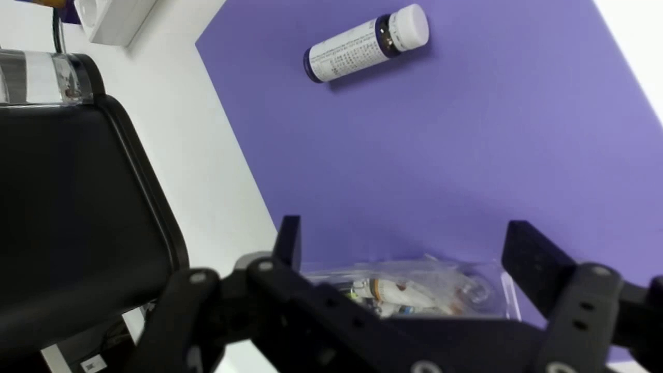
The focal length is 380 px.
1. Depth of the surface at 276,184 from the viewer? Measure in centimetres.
That's 33.4 centimetres.
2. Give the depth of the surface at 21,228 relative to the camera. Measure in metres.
0.363 metres, roughly.
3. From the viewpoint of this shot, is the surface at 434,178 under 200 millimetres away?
No
